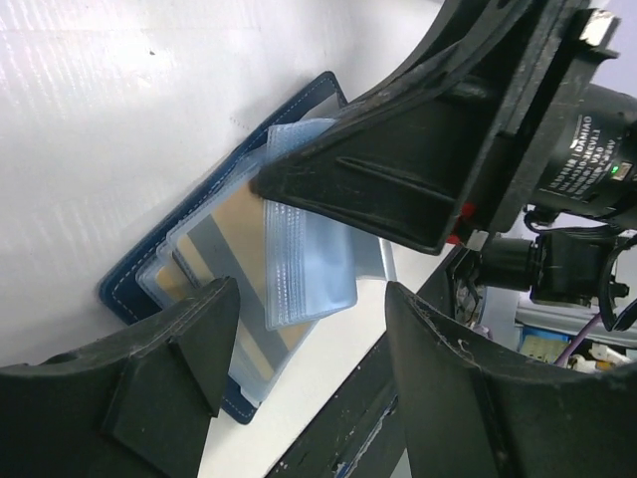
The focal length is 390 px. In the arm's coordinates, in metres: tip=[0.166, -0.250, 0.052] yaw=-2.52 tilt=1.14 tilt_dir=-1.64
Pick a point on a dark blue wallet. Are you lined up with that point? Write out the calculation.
Dark blue wallet: pixel (122, 294)
Spot straight below the gripper: (245, 273)
Error right in the image ~ -0.050 m
Error up in the image ~ -0.001 m
Image right, in the arm's axes = (cos(yaw), sin(yaw)) = (cos(-2.52), sin(-2.52)) = (-0.813, -0.582)
Image up, in the arm's axes = (-sin(yaw), cos(yaw)) = (0.582, -0.813)
Move = error right * image right + error up * image up = -0.050 * (-0.813, -0.582) + (-0.001) * (0.582, -0.813) = (0.040, 0.030) m
Goal = tip + move = (0.166, -0.250) + (0.040, 0.030) = (0.206, -0.220) m
Length of the move = sqrt(0.040**2 + 0.030**2) = 0.050 m
Lined up (within 0.02 m)? 0.050 >= 0.02, so no
